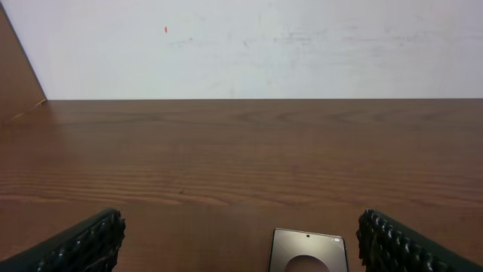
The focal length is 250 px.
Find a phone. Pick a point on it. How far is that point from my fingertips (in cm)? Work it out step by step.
Where the fingertips would meet: at (240, 223), depth ≈ 9.5 cm
Phone: at (306, 251), depth ≈ 25.3 cm
Ahead = object depth − fingertip depth = 25.3 − 9.5 = 15.8 cm
Right of the fingertips ≈ 6.6 cm
Down from the fingertips ≈ 8.6 cm
Distance = √(ahead² + right² + down²) = √(15.8² + 6.6² + 8.6²) = 19.2 cm
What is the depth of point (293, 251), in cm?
25.4
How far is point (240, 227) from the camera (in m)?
0.293
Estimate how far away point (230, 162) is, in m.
0.403
